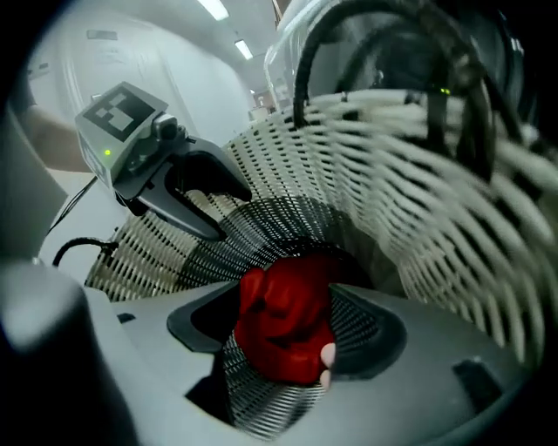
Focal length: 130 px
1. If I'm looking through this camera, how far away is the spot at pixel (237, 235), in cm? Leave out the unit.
33.3
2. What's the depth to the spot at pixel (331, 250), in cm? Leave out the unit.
30.3
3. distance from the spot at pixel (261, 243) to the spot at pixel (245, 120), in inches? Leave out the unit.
136.7
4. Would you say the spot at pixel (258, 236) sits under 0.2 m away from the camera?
no
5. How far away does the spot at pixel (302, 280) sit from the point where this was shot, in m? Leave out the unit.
0.261
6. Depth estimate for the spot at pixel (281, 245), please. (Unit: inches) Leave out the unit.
14.9
